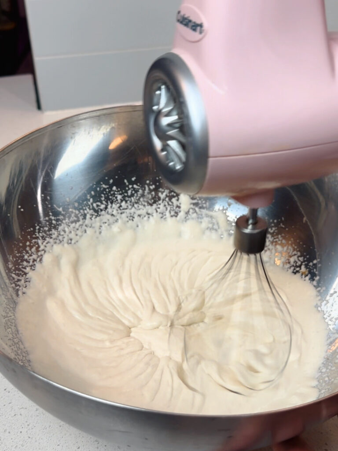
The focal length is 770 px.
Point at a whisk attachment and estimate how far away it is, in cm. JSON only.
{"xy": [239, 317], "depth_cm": 60.4}
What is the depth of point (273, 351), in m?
0.585
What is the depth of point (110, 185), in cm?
68.6
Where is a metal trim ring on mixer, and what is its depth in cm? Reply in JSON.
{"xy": [176, 124], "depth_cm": 44.6}
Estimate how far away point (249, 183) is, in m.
0.455
